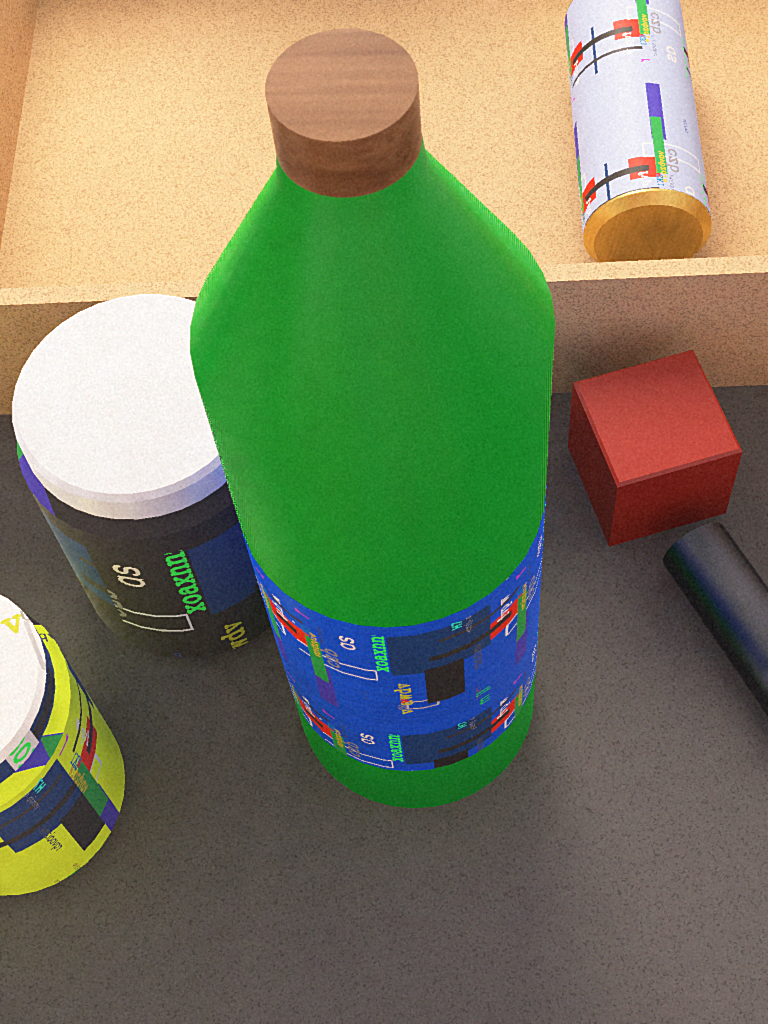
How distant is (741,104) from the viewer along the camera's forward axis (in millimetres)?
691

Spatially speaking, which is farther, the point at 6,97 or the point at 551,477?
the point at 6,97

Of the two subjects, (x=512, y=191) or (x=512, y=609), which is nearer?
(x=512, y=609)

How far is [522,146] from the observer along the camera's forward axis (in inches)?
27.05

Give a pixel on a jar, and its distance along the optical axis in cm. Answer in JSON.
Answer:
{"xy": [137, 478], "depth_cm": 47.3}

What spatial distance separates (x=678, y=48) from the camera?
0.650 m

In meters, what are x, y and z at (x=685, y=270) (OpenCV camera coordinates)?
(0.112, -0.090, 0.557)

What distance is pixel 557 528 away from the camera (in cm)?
59.2

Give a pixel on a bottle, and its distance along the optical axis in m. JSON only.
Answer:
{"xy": [383, 429], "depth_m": 0.331}

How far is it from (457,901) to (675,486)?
0.561ft

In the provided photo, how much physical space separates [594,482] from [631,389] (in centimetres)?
4.0

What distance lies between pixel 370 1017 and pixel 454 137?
1.289 ft

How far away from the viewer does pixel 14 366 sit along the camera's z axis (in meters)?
0.606

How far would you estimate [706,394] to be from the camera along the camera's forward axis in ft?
1.841

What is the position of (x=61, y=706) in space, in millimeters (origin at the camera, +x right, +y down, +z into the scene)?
(-102, 61, 473)

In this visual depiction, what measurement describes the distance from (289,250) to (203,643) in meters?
0.270

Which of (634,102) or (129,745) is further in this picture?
(634,102)

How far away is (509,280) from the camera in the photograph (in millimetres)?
338

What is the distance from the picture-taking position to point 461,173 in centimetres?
68.2
